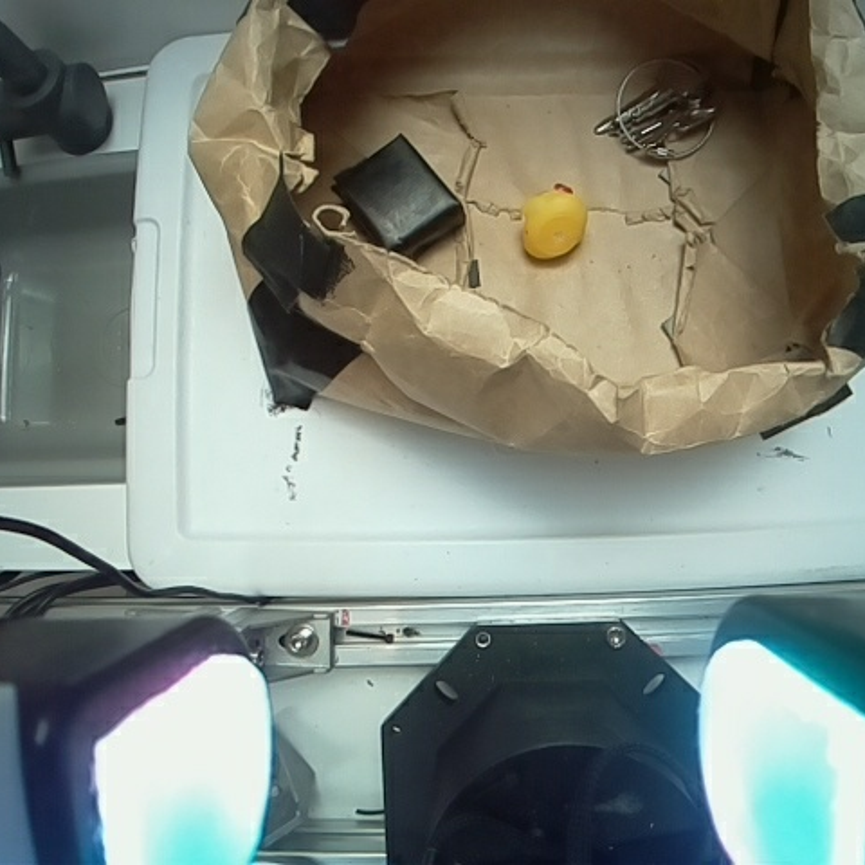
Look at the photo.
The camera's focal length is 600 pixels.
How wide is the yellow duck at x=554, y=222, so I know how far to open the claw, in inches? 1.2 in
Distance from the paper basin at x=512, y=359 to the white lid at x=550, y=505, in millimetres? 121 mm
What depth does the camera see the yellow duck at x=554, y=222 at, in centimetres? 27.5 cm
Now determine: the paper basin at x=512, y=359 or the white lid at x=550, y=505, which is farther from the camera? the white lid
